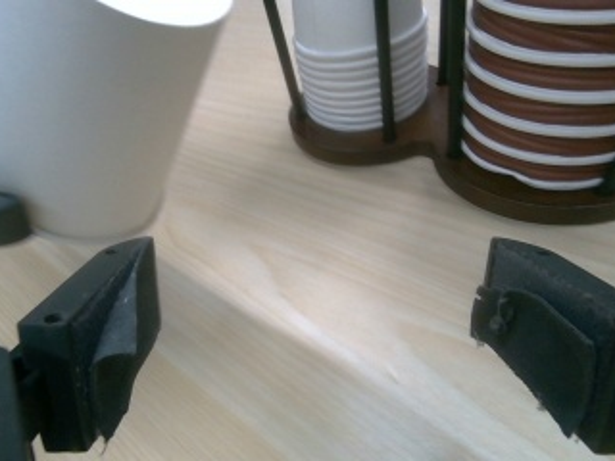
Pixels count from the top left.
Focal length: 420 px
range to the surface at (427,258) (centimetres) ... 18.9
range to the surface at (200,442) (centimetres) ... 15.0
range to the surface at (379,354) (centimetres) ... 16.2
range to the surface at (210,440) (centimetres) ... 14.9
range to the surface at (206,133) (centimetres) ... 30.2
range to the surface at (104,75) (centimetres) ... 10.2
real distance the surface at (12,189) to the surface at (200,442) (centimetres) ... 10.7
the surface at (12,189) depth (centimetres) ... 11.9
